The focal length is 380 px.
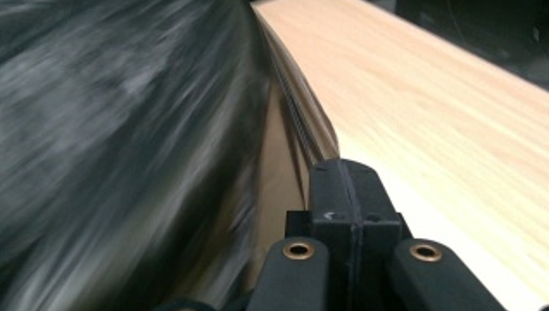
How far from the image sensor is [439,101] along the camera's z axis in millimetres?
378

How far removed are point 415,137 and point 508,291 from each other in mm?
155

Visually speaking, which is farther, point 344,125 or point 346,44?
point 346,44

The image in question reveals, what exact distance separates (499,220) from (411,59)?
0.759 ft

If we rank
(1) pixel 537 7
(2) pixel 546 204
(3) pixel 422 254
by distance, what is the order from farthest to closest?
(1) pixel 537 7 → (2) pixel 546 204 → (3) pixel 422 254

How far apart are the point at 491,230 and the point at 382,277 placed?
238mm

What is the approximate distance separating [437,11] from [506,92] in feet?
4.491

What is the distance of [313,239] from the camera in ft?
0.245

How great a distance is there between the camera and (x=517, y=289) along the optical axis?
23.6cm

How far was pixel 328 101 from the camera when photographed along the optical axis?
399 millimetres

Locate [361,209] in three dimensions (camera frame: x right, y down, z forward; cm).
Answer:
(2.0, 1.2, 8.2)

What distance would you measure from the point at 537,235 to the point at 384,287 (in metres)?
0.252

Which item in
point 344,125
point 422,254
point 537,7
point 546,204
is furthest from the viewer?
point 537,7

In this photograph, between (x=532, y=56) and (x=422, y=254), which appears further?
(x=532, y=56)

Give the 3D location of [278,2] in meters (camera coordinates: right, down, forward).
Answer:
(0.008, -0.236, 0.584)

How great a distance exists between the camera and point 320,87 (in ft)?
1.370

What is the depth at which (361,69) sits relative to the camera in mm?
433

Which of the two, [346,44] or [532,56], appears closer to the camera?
[346,44]

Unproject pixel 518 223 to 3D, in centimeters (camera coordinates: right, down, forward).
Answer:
(18.5, 5.1, 26.8)

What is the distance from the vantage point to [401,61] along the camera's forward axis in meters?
0.435

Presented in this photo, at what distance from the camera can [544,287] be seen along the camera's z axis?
0.766ft

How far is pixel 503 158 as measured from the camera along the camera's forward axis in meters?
0.315

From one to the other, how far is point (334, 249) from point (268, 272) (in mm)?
19
